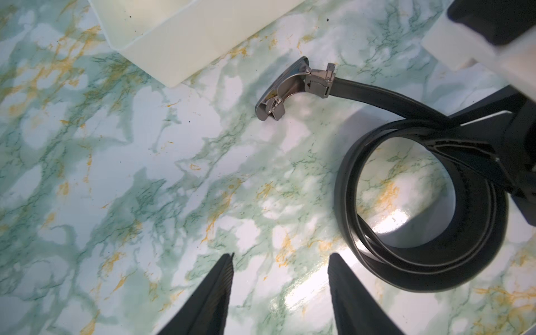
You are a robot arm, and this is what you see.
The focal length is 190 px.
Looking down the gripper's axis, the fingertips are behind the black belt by 0.054 meters.
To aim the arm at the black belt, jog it 0.154 meters to the right and 0.079 meters down.
